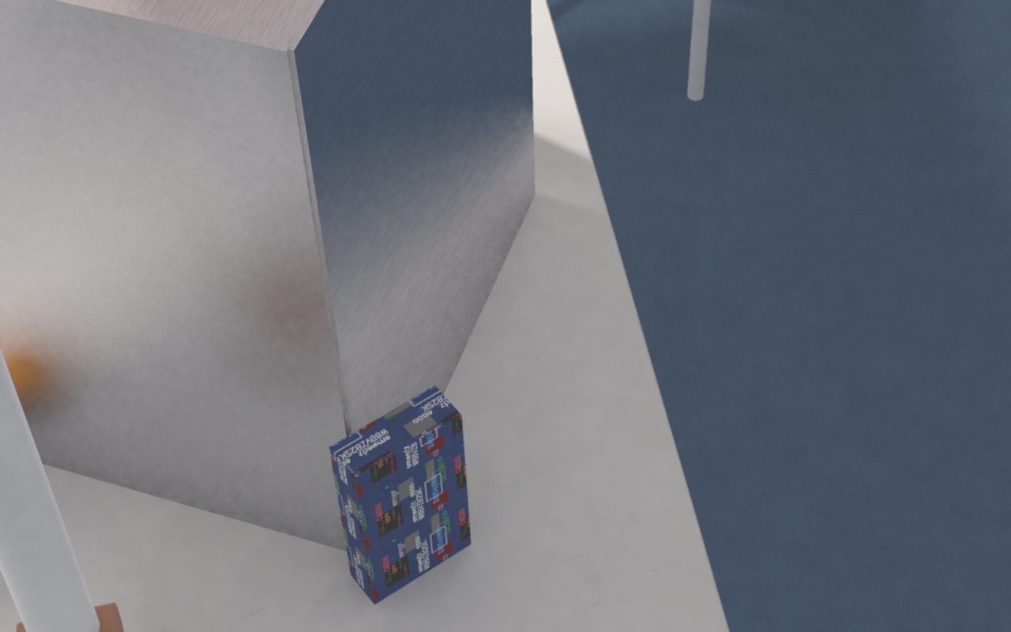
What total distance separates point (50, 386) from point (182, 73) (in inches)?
17.65

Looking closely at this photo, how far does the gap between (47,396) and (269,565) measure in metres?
0.233

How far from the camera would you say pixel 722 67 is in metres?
3.309

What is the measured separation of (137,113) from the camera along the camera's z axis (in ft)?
3.998

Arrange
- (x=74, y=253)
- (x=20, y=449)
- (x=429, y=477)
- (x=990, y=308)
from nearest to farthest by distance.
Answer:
1. (x=20, y=449)
2. (x=74, y=253)
3. (x=429, y=477)
4. (x=990, y=308)

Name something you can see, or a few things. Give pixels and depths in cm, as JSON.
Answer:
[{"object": "box", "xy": [403, 493], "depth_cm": 144.9}]

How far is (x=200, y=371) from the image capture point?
1433 millimetres

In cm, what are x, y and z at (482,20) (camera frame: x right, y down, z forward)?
(-1.9, -24.1, 150.2)

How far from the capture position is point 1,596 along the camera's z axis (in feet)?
5.084

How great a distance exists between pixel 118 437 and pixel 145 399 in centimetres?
7.9

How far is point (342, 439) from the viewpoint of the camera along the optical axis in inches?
55.71

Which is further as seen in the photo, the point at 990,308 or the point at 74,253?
the point at 990,308

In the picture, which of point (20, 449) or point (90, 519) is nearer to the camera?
point (20, 449)

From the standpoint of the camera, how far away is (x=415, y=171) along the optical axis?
1.427 meters

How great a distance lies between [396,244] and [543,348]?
0.315 m

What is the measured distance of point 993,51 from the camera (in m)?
3.318

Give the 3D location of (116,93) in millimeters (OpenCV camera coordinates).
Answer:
(-255, -146, 1210)

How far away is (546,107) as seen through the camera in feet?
6.262
